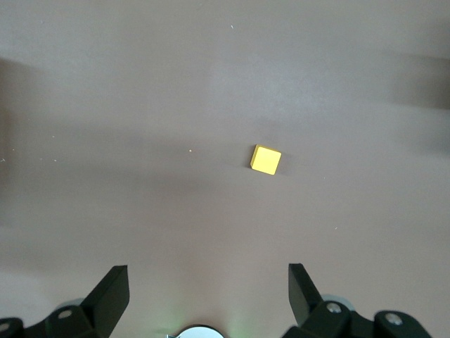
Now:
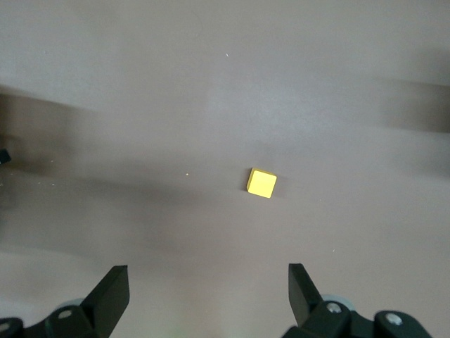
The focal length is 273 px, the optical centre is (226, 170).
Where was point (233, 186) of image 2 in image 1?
[236, 163]
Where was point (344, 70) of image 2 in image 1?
[352, 43]
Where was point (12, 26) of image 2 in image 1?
out of view
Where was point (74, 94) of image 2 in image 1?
[74, 67]
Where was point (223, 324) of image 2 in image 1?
[225, 299]
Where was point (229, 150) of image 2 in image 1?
[233, 126]
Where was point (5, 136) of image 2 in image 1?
[5, 109]
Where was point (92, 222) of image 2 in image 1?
[94, 199]
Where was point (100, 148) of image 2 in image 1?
[101, 123]
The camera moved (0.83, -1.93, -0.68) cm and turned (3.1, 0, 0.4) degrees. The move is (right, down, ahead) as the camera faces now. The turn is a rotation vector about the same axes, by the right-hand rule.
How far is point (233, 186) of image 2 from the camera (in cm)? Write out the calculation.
In image 1: (236, 163)
Lens distortion: small
With the camera's turn undone = (236, 163) rotated by (-3.1, 0, -0.4) degrees = (236, 178)
Parallax in y = 178 - 186 = -8 px, too small to triangulate
Depth by eye ~ 62.8 cm
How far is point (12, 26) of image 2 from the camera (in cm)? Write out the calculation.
In image 1: out of view, so can't triangulate
Depth by eye ~ 57.9 cm
